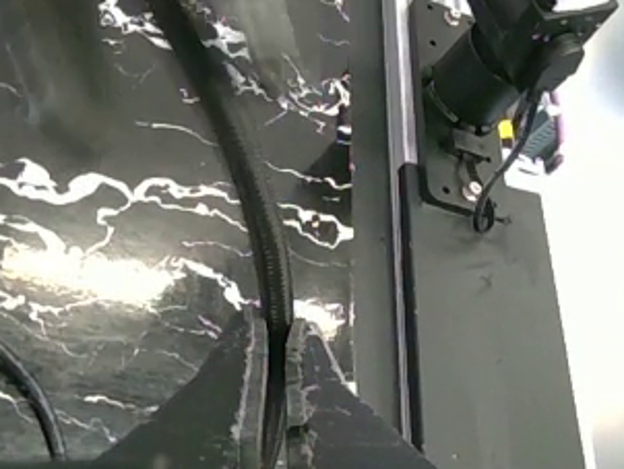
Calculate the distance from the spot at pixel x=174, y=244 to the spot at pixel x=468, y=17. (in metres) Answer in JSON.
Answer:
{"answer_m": 0.354}
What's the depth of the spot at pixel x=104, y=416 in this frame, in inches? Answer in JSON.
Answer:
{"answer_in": 15.7}
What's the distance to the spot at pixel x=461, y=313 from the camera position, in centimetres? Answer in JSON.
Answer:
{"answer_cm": 53.2}
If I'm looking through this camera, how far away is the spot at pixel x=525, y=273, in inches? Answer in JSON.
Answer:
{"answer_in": 22.6}
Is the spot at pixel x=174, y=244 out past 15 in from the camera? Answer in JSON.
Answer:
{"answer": true}
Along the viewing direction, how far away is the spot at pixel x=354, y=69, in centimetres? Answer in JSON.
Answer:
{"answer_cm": 60.3}
